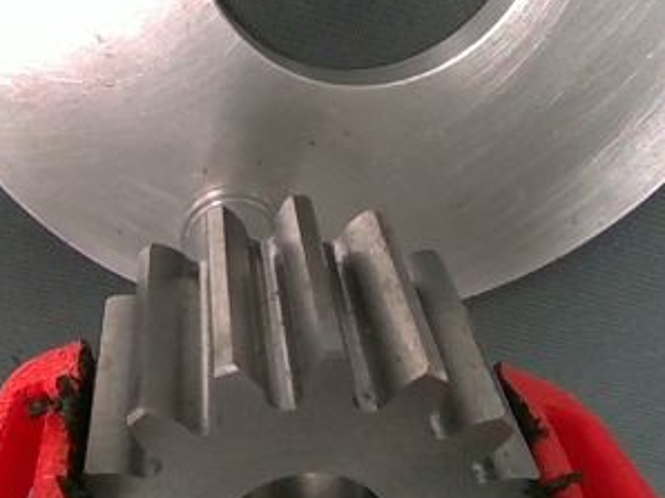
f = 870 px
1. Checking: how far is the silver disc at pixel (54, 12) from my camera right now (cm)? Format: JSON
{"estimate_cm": 11.4}
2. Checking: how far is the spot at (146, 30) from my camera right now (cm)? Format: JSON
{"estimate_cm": 11.8}
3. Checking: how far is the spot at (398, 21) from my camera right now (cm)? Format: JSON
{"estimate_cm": 13.2}
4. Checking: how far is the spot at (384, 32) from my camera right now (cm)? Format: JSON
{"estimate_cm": 13.2}
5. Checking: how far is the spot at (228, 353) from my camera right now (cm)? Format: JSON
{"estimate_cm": 7.3}
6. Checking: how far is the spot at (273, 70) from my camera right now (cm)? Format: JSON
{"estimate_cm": 12.5}
